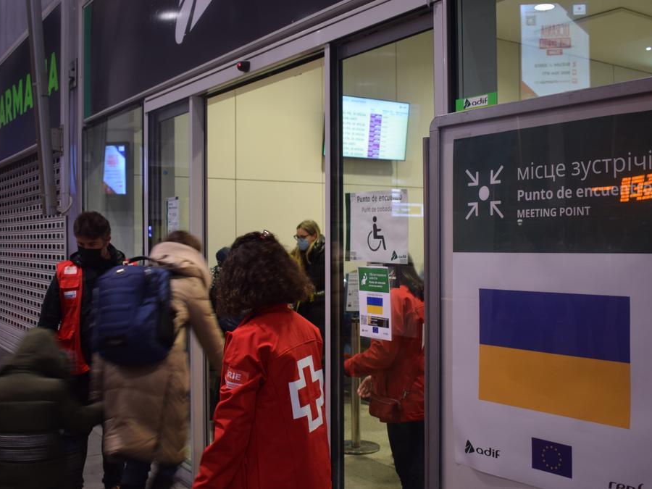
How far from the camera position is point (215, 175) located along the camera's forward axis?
320 inches

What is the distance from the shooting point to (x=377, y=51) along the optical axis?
3.70 m

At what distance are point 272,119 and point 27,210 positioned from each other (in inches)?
153

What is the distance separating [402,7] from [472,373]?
6.03 feet

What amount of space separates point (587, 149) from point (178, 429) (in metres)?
1.92

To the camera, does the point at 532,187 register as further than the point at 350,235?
No

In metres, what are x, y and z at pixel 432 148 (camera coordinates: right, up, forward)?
(0.37, 0.33, 2.49)

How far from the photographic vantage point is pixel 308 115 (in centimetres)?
859

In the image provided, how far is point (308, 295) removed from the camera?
2.79 m

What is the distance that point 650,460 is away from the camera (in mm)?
1943

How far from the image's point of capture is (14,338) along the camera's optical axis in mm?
10529

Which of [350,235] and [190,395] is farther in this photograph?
[190,395]

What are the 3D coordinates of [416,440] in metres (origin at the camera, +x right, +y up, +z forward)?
(0.46, -1.00, 3.66)

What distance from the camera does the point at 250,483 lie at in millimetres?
2453

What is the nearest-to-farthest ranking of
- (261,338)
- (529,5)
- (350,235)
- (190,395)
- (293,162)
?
1. (261,338)
2. (529,5)
3. (350,235)
4. (190,395)
5. (293,162)

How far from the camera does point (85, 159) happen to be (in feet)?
23.7

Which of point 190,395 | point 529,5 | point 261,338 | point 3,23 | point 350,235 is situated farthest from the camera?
point 3,23

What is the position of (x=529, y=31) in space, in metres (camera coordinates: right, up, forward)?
(0.84, 0.88, 2.97)

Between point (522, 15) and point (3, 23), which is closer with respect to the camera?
point (522, 15)

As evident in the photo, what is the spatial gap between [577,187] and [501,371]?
620 mm

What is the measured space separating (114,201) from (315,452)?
15.6ft

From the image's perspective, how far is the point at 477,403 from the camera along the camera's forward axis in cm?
235

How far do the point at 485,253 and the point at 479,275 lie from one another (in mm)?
75
